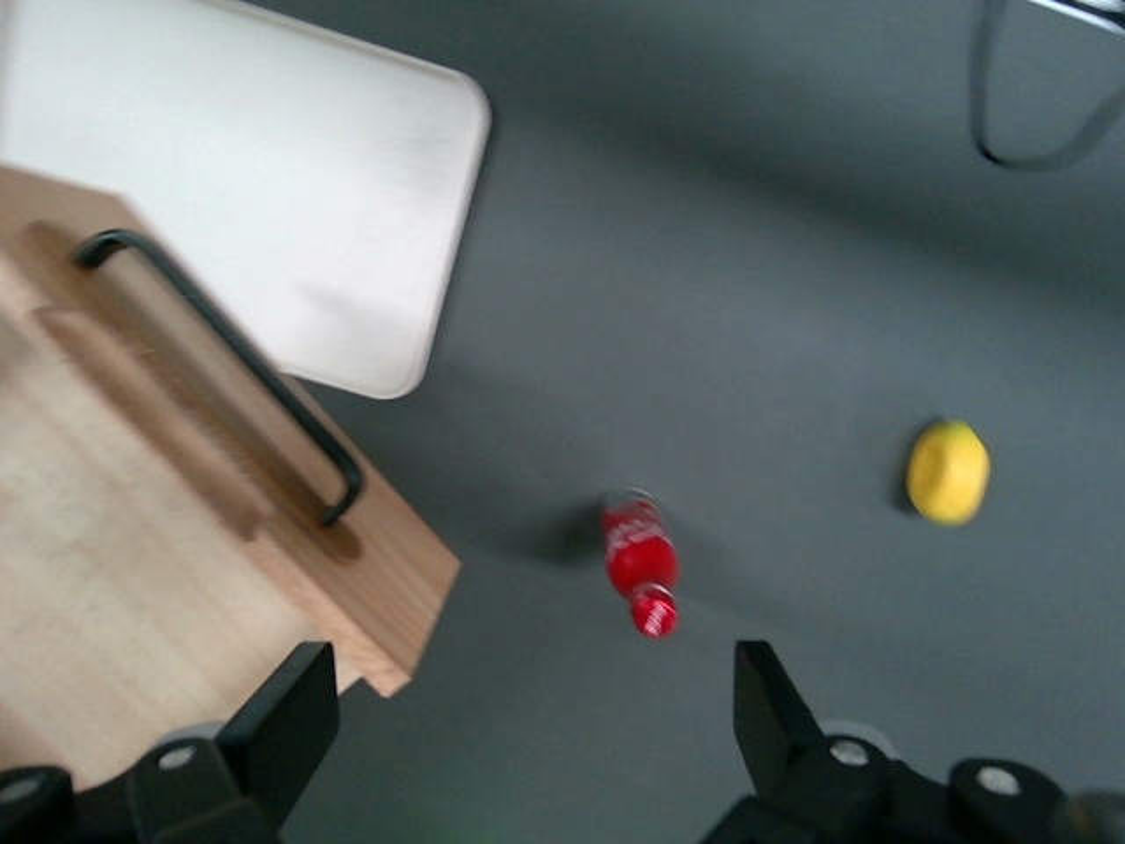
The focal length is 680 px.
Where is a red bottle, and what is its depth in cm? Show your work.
Location: (642, 567)
Opposite edges: (608, 574), (673, 553)
Size in pixels = √((673 - 608)² + (574 - 553)²) = 68 px
Physical size ≈ 5.0 cm
Distance from the camera = focal length × physical size / size in pixels = 680 × 5.0 / 68 = 50.0 cm
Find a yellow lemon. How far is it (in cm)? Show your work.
Location: (946, 473)
Opposite edges: (933, 519), (964, 424)
Size in pixels = √((964 - 933)² + (519 - 424)²) = 100 px
Physical size ≈ 8.5 cm
Distance from the camera = focal length × physical size / size in pixels = 680 × 8.5 / 100 = 57.8 cm
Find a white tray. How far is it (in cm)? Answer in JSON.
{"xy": [303, 159], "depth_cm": 54.3}
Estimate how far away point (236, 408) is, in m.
0.323
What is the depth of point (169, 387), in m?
0.282
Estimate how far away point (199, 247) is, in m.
0.557
